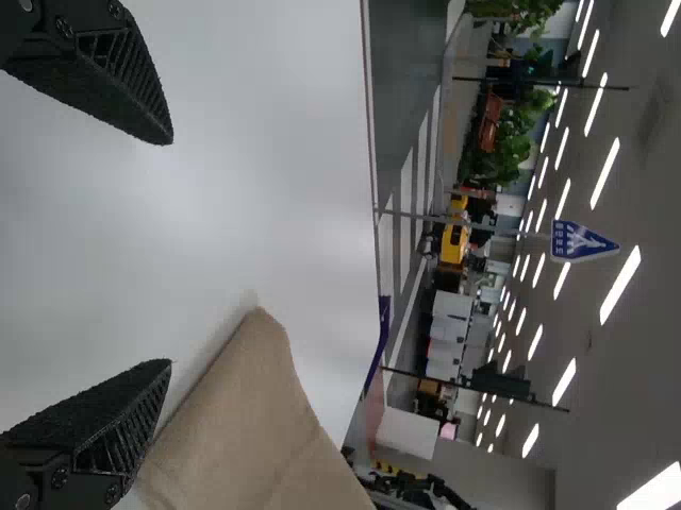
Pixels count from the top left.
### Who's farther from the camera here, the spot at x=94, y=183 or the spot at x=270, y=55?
the spot at x=270, y=55

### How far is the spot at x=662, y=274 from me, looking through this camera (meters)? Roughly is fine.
4.02 m

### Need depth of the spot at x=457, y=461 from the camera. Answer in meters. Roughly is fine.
6.37 m

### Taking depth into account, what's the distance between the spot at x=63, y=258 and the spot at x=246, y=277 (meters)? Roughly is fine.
0.19 m

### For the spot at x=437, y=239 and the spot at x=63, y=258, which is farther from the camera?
the spot at x=437, y=239

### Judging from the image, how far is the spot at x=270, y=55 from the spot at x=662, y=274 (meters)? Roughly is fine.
4.88 m

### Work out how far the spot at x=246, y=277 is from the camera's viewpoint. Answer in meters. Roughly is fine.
0.39 m

